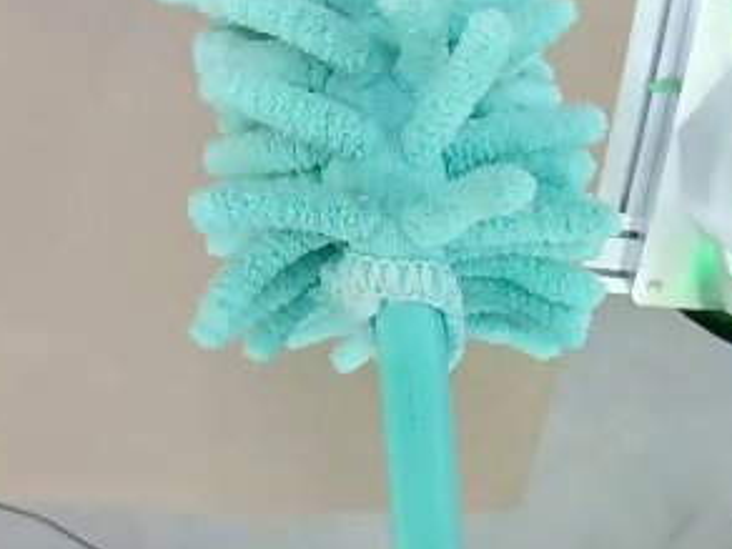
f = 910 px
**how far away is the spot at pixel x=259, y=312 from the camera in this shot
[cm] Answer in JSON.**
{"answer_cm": 13.3}

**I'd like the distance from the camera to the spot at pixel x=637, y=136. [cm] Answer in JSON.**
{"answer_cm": 57.1}

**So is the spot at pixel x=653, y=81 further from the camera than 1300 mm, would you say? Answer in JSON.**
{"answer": false}

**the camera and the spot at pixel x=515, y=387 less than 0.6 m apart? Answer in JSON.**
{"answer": true}

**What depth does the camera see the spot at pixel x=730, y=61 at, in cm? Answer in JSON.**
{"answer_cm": 54.6}

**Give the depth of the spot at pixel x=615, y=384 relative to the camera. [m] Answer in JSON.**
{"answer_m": 1.547}

